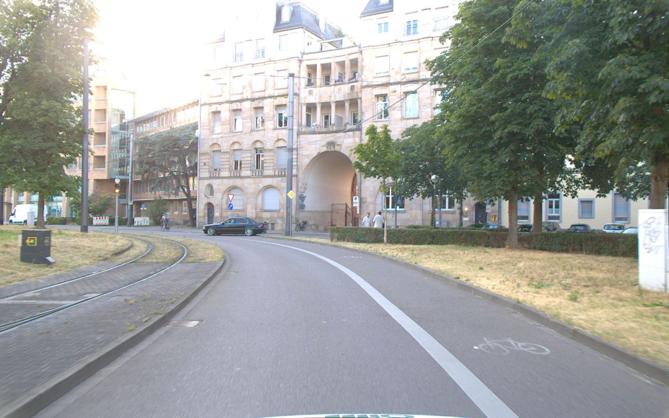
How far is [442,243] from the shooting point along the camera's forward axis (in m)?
26.1

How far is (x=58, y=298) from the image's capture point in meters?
12.1

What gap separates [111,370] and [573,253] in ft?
62.4

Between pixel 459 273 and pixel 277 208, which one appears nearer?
pixel 459 273

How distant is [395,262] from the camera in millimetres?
20684

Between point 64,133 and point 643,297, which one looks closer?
point 643,297

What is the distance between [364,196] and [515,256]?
32.3m

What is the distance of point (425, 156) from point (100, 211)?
5942cm

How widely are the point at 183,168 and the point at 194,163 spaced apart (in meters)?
1.58

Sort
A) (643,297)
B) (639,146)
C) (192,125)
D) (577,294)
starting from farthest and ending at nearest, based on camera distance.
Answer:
(192,125), (639,146), (577,294), (643,297)

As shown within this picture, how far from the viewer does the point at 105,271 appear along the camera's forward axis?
17853mm

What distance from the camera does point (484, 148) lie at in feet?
73.6

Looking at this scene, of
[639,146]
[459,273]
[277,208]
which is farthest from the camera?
[277,208]

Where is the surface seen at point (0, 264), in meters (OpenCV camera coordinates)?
(-9.51, 1.58, 15.75)

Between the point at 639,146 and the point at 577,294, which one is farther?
the point at 639,146

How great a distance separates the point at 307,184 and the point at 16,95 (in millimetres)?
28890

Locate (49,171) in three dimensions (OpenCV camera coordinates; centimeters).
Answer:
(-1741, -192, 3375)

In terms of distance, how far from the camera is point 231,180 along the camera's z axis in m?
62.1

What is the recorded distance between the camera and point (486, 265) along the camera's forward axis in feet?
59.1

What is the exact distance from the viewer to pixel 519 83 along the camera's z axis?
19.8 meters

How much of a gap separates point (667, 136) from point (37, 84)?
32.4 m

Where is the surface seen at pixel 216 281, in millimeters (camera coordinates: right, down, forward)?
(-3318, 1951, 15135)

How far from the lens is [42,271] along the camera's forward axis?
1487cm
